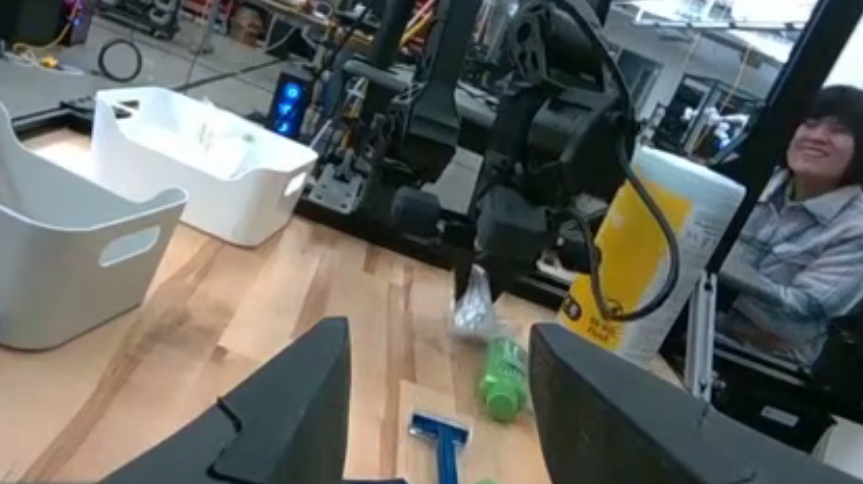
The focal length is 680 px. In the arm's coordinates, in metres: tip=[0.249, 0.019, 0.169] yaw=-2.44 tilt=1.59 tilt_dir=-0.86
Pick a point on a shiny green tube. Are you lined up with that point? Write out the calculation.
Shiny green tube: at (502, 377)
Going straight down, the gripper lands: below the image
Error right in the image ≈ 0.157 m
Error up in the image ≈ 0.357 m
Image right, in the arm's axes = (cos(yaw), sin(yaw)) = (cos(-2.44), sin(-2.44)) = (-0.764, -0.645)
Image up, in the arm's axes = (-sin(yaw), cos(yaw)) = (0.645, -0.764)
Move = error right × image right + error up × image up = 0.157 × (-0.764, -0.645) + 0.357 × (0.645, -0.764) = (0.110, -0.374) m
Target = tip + move = (0.249, 0.019) + (0.110, -0.374) = (0.359, -0.355) m
Length of the move = √(0.110² + (-0.374)²) = 0.390 m
Lined up (within 0.02 m)? 0.390 ≥ 0.02, so no
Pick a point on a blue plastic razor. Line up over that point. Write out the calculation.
Blue plastic razor: at (441, 460)
Going straight down, the gripper lands: below the image
Error right in the image ≈ 0.106 m
Error up in the image ≈ 0.257 m
Image right, in the arm's axes = (cos(yaw), sin(yaw)) = (cos(-2.44), sin(-2.44)) = (-0.764, -0.645)
Image up, in the arm's axes = (-sin(yaw), cos(yaw)) = (0.645, -0.764)
Move = error right × image right + error up × image up = 0.106 × (-0.764, -0.645) + 0.257 × (0.645, -0.764) = (0.085, -0.265) m
Target = tip + move = (0.249, 0.019) + (0.085, -0.265) = (0.334, -0.246) m
Length of the move = √(0.085² + (-0.265)²) = 0.278 m
Already lined up (within 0.02 m)? 0.278 ≥ 0.02, so no
